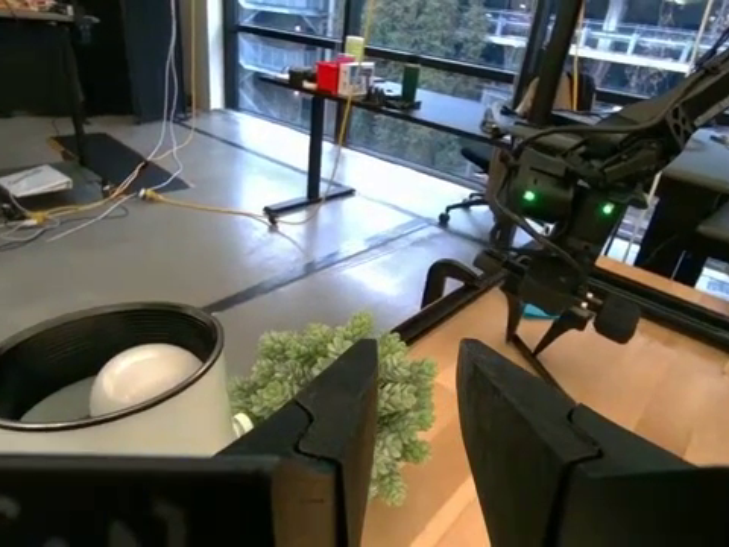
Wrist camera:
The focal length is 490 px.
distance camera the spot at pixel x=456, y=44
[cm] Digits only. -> 340.8
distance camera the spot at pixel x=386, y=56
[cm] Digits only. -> 369.5
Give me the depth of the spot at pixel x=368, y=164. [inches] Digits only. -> 153.5
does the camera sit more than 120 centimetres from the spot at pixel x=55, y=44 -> Yes
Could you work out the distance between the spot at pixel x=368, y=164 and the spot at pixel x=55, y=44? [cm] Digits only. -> 214.6
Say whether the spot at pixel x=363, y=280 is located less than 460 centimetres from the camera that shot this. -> Yes
